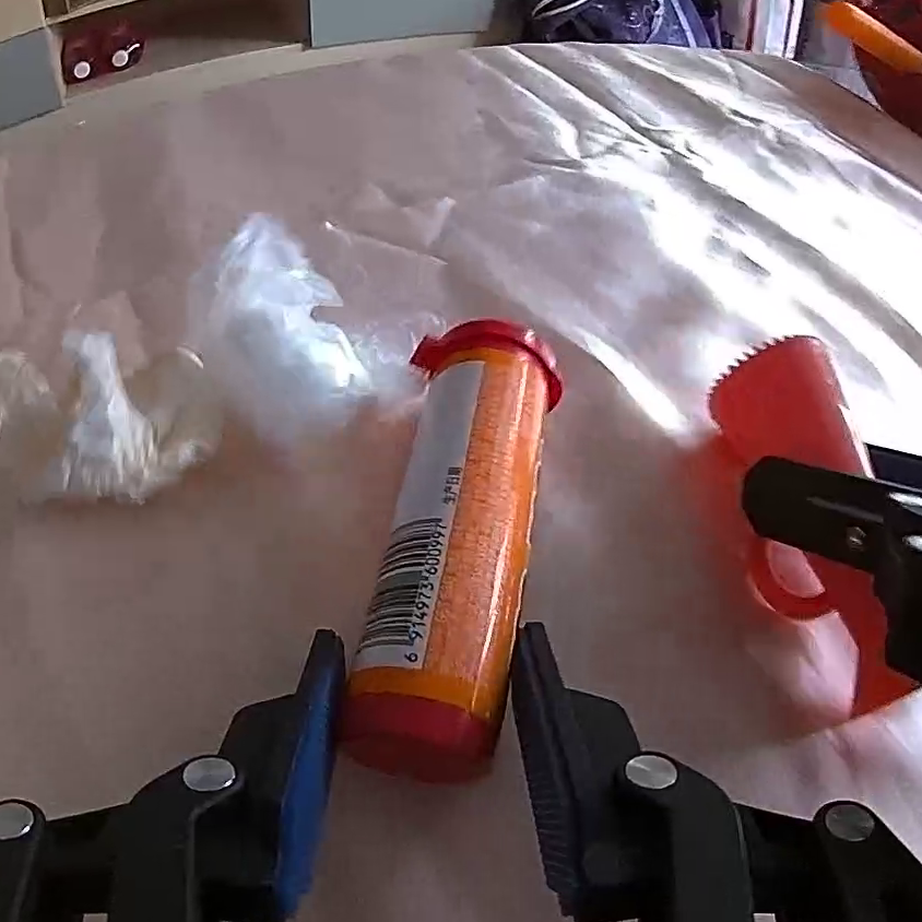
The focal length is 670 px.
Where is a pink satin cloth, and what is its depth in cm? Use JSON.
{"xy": [682, 186], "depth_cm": 24.9}
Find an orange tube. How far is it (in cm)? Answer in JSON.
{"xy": [427, 684], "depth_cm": 9.9}
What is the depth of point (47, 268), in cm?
20.1
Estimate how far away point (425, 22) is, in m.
1.158
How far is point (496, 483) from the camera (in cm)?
12.5
